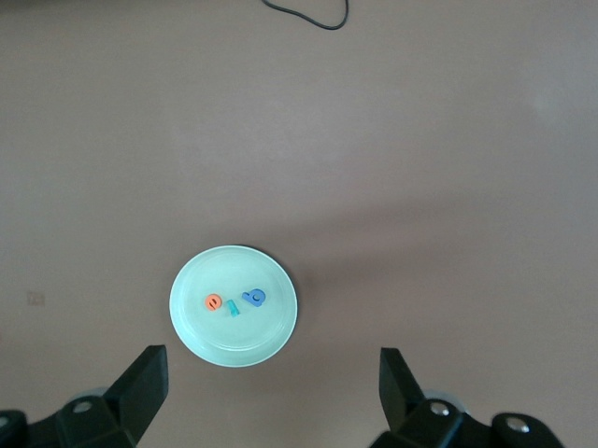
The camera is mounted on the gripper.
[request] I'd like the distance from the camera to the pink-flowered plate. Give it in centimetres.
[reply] I can't spot any pink-flowered plate.
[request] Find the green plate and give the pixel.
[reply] (234, 344)
